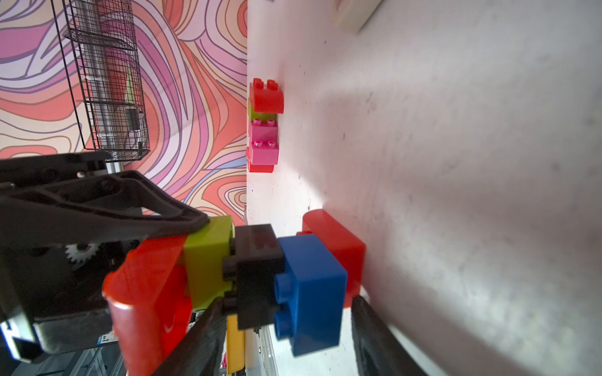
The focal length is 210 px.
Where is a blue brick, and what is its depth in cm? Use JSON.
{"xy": [310, 285], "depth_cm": 7.2}
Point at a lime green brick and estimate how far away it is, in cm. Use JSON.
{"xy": [208, 243], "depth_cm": 9.8}
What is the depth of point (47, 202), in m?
0.103
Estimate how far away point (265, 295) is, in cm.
8.6
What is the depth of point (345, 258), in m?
0.097
